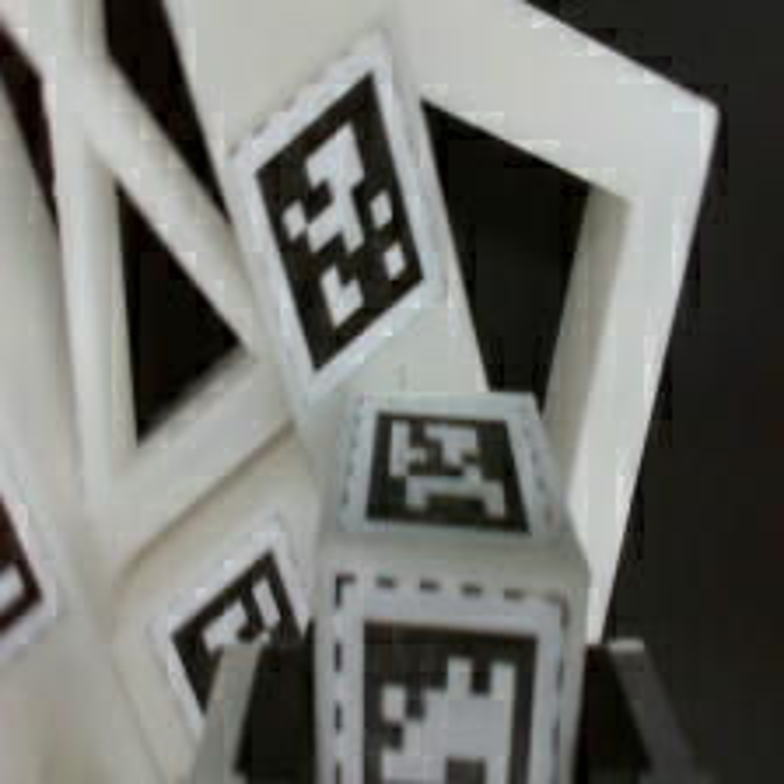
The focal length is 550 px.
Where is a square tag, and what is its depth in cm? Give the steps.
Location: (344, 243)
Opposite edges: (254, 236), (421, 200)
Size in pixels = √((421 - 254)² + (236 - 200)²) = 171 px
Actual size ≈ 2.6 cm
Depth = focal length × actual size / size in pixels = 550 × 2.6 / 171 = 8.4 cm
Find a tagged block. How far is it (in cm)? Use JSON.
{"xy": [453, 575], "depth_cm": 6.1}
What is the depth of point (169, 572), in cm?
9.7
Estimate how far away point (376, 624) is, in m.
0.061
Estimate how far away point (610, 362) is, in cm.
16.5
